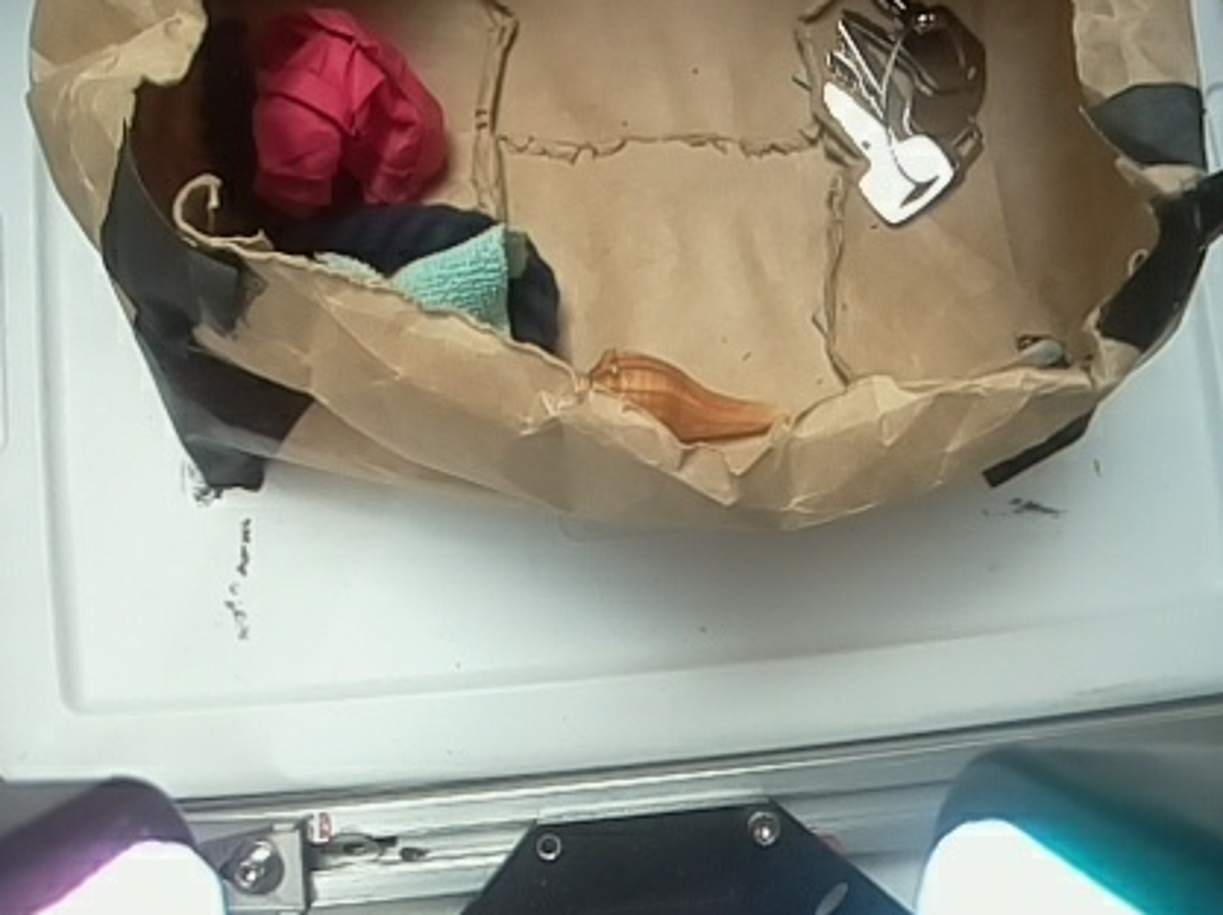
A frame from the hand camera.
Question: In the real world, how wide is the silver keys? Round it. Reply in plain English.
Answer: The width across the silver keys works out to 0.05 metres.

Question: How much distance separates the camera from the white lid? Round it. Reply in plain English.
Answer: Looking through the camera, the white lid is about 0.28 metres away.

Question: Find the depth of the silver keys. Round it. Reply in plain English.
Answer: From the viewpoint of this photo, the silver keys is 0.29 metres away.

